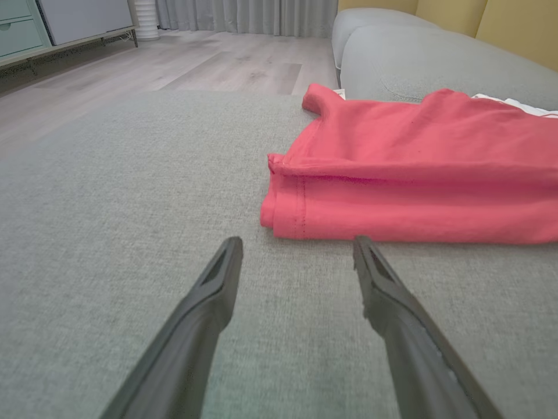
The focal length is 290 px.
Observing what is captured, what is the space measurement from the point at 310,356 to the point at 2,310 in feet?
0.498

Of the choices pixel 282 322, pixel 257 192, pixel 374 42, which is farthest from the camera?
pixel 374 42

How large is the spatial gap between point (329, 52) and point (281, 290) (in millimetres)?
2773

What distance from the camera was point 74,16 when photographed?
1.821m

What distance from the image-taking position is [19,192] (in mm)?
215

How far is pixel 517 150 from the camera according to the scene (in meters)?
0.232

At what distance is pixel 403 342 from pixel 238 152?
0.207 meters

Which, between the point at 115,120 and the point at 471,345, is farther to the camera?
the point at 115,120

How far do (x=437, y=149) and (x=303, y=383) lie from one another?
213mm

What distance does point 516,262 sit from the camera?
0.487ft

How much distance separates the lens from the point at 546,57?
2.726 ft

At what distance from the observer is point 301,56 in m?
2.348

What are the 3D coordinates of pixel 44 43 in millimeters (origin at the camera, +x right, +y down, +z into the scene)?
(-1330, -939, 1657)

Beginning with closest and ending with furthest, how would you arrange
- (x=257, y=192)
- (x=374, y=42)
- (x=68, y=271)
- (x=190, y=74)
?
1. (x=68, y=271)
2. (x=257, y=192)
3. (x=374, y=42)
4. (x=190, y=74)

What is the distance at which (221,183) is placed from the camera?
0.213m

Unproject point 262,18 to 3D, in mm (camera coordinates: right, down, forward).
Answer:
(-176, -2062, 3143)

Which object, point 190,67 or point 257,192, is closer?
point 257,192

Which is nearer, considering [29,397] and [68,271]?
[29,397]

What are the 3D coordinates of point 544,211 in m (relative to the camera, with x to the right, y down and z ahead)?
(0.166, 0.001, 0.164)

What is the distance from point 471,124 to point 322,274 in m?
0.233

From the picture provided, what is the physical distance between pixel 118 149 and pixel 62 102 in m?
1.550

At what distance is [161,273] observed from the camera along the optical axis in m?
0.154

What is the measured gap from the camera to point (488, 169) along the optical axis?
17.9 cm
